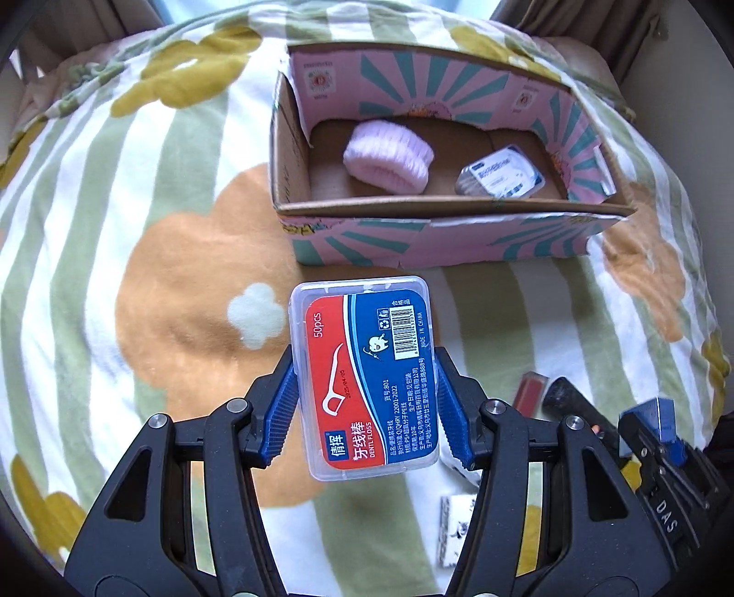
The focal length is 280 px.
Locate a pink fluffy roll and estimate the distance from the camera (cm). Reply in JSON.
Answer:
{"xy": [390, 156], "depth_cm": 21.6}

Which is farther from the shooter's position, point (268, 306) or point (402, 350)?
point (268, 306)

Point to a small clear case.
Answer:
(503, 172)

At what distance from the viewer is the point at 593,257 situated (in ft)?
0.914

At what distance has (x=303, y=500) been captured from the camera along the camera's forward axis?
152 mm

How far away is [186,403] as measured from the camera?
167mm

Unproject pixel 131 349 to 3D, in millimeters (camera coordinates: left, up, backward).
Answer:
(197, -56, -170)

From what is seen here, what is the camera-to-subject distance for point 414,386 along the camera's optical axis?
95mm

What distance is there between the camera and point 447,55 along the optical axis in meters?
0.192

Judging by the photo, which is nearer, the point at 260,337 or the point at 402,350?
the point at 402,350

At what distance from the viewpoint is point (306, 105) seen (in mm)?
231

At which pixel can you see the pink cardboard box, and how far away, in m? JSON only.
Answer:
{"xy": [441, 244], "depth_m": 0.202}

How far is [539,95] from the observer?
0.226 m

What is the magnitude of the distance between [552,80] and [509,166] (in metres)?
0.133

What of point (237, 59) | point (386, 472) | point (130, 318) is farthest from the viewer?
point (237, 59)

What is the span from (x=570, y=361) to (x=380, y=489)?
0.215 meters

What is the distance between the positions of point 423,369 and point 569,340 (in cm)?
23.0

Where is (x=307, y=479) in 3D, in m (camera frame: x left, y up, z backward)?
(0.043, -0.139, -0.160)

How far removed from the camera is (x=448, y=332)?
0.221 meters

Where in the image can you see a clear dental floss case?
(365, 377)

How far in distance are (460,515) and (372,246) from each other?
0.683 ft
